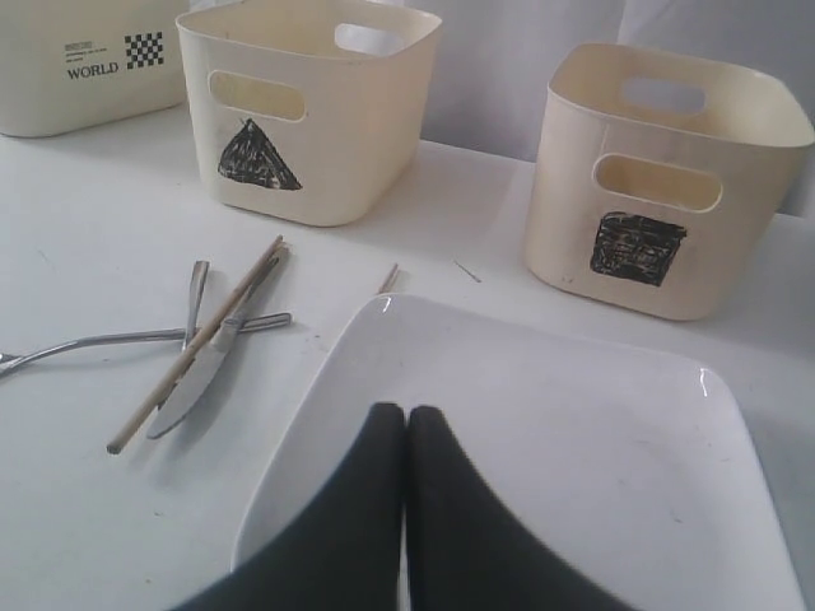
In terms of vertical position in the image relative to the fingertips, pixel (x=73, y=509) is further down.
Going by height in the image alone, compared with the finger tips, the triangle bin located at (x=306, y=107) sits higher.
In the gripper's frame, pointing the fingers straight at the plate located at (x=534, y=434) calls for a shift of 7.6 cm to the right and 13.6 cm down.
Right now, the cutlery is 29.0 cm from the gripper tips.
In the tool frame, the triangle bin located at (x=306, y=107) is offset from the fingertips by 7.1 cm to the left, 2.8 cm up and 39.1 cm forward.
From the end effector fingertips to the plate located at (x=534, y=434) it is 25.6 cm.
